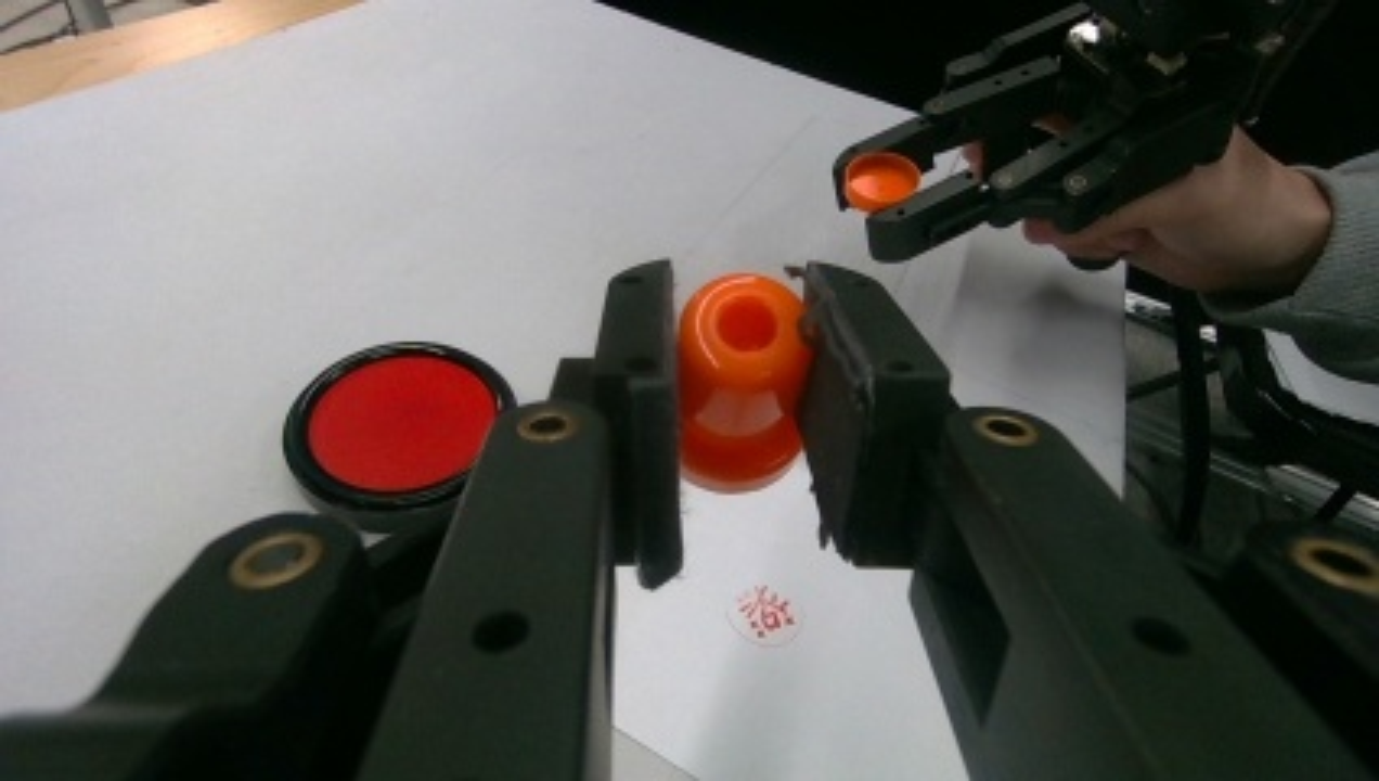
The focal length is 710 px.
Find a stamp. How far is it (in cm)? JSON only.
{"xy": [743, 382], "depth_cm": 9.9}
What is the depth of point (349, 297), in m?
0.269
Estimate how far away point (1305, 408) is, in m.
0.698
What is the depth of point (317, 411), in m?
0.215
